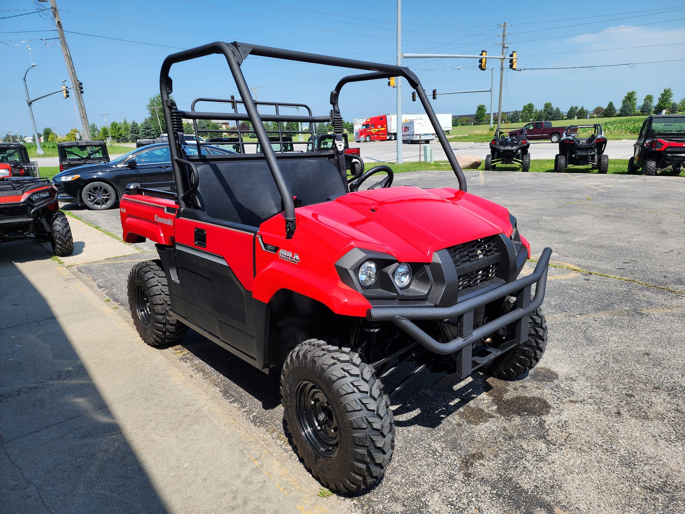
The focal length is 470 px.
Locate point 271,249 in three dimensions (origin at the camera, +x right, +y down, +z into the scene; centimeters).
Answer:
(-37, -4, 247)

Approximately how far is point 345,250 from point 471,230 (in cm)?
73

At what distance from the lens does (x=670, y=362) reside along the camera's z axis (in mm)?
3537

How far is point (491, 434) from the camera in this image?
2773 mm

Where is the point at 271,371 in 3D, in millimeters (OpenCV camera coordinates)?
(-418, 677, 2787)

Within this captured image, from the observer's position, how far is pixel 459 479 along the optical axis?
2.42m

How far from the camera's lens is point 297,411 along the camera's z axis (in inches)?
95.7

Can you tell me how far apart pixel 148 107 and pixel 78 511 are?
278 feet

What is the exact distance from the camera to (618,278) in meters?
5.43

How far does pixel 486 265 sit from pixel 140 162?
10887mm

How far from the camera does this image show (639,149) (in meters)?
15.1

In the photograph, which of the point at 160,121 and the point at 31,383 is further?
the point at 160,121

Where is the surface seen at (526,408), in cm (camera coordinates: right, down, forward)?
(118, 97, 303)

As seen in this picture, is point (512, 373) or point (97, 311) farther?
point (97, 311)

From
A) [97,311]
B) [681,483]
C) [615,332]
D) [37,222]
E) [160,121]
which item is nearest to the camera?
[681,483]

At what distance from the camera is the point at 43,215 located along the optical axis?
704 cm

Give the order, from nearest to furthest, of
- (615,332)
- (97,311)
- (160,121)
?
(615,332) → (97,311) → (160,121)

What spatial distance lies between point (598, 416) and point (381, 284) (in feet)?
5.88

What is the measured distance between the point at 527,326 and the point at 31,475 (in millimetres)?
2833

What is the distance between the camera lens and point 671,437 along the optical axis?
8.86 feet

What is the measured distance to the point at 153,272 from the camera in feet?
12.7

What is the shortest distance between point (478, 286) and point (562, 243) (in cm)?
536

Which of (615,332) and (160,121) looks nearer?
(615,332)
